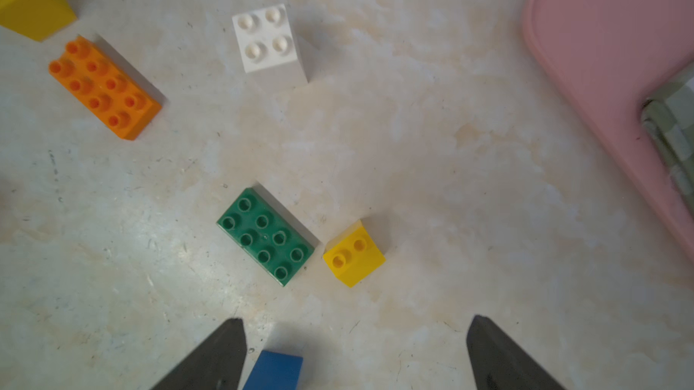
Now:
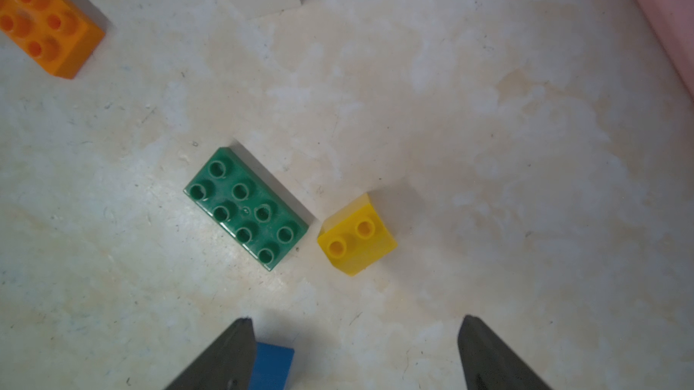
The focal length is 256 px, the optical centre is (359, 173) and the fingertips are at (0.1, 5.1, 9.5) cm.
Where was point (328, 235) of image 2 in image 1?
[331, 252]
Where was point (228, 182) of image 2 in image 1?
[252, 215]
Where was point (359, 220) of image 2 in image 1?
[355, 239]
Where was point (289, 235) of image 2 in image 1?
[299, 255]
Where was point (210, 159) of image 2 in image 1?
[238, 197]
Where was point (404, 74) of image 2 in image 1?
[385, 129]
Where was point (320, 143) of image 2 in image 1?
[323, 181]
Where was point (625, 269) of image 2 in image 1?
[571, 275]
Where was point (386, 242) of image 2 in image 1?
[377, 257]
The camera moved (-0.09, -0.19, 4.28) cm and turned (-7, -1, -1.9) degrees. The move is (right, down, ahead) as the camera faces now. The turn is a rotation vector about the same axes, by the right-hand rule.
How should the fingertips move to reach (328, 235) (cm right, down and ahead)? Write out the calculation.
In image 1: (331, 252)
Lens distortion: small, but non-square pixels can throw off triangulation
Depth: about 12.6 cm
Right of the camera: about -1.5 cm
Down from the camera: about 2.8 cm
Offset = (right, down, depth) - fingertips = (-1.5, 2.8, 12.6) - (0.1, 5.1, 9.5) = (-1.6, -2.3, 3.1) cm
Between the fingers? no
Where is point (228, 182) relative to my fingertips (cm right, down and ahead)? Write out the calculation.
In image 1: (252, 215)
Lens distortion: small
Corrected for the turn = (252, 215) rotated by (7, 1, 1.9) degrees = (258, 180)
Shift in x = 258 - 228 = 30 px
Pixels from centre = 258 - 359 = -101 px
Depth = (focal length * move right - pixels from centre * move ahead) / shift = (256 * (-0.09) - (-101) * 4.28) / 30 = (-23.04 - (-432.28)) / 30 = 409.24 / 30 = 13.6 cm
Right of the camera = (x - centre x) * depth / focal length = (228 - 359) * 13.6 / 256 = -7.0 cm
Down from the camera = (y - centre y) * depth / focal length = (182 - 173) * 13.6 / 256 = 0.5 cm
Offset = (right, down, depth) - fingertips = (-7.0, 0.5, 13.6) - (0.1, 5.1, 9.5) = (-7.1, -4.6, 4.1) cm
Between the fingers? no
